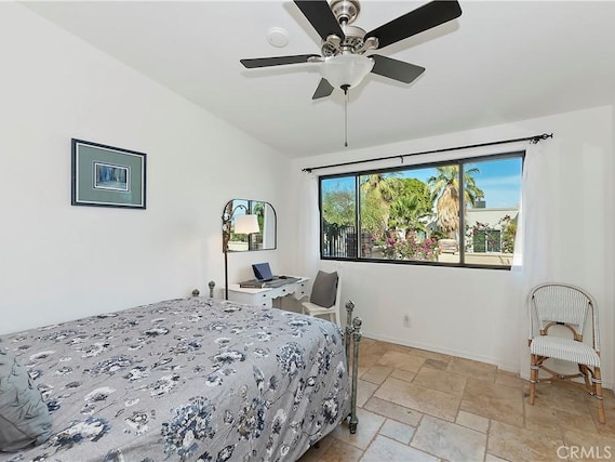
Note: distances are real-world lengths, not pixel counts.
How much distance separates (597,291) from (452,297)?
3.61 ft

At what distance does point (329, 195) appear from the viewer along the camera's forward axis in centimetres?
412

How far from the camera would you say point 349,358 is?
9.69ft

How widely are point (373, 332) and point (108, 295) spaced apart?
2.72 m

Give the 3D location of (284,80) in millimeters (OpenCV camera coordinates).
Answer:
(-182, -1204, 2479)

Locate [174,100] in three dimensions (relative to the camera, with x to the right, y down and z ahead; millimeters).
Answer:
(-1224, -1204, 2843)

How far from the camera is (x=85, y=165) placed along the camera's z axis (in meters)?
2.25

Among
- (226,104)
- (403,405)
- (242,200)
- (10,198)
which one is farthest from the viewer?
(242,200)

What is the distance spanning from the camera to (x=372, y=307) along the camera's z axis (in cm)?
364

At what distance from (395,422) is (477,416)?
23.3 inches

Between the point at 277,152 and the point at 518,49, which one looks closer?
the point at 518,49

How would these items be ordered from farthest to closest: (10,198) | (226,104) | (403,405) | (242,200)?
1. (242,200)
2. (226,104)
3. (403,405)
4. (10,198)

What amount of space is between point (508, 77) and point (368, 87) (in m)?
0.99

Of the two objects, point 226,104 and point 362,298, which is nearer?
point 226,104

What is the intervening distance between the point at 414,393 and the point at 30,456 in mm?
2378

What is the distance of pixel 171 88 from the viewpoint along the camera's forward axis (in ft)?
9.13

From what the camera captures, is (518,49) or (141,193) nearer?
(518,49)

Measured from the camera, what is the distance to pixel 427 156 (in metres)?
3.25

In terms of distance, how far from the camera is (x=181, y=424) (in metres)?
1.08

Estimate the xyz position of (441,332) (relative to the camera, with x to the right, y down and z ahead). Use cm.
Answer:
(139, 106, 323)

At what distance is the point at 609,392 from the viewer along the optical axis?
7.98ft

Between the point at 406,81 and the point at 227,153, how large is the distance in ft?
7.16

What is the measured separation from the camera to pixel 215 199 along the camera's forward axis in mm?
3252
